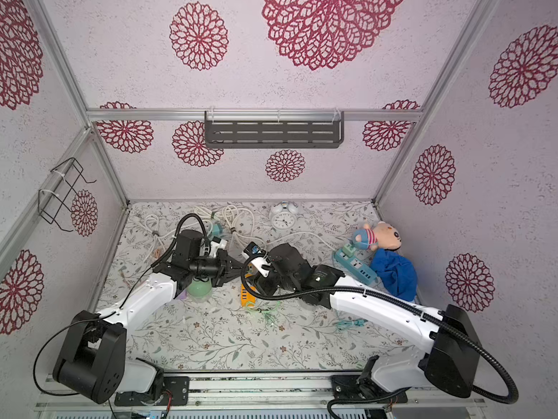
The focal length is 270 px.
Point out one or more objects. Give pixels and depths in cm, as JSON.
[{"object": "blue cloth", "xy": [395, 273], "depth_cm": 94.3}, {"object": "white twin-bell alarm clock", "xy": [283, 214], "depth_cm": 106.9}, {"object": "pig plush toy", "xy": [384, 236], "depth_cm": 101.4}, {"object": "black wire rack", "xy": [56, 205], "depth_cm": 77.6}]
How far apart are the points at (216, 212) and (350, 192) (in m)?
0.646
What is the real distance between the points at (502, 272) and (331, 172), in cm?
65.8
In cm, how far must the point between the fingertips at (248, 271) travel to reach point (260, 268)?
10.8
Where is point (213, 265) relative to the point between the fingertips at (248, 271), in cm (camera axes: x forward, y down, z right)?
-5.7, -2.4, -9.5
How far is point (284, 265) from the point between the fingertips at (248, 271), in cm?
20.1
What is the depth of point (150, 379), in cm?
63.2
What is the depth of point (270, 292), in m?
0.707
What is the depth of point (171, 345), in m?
0.839
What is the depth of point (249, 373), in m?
0.786
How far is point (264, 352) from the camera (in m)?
0.828
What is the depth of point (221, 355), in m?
0.818
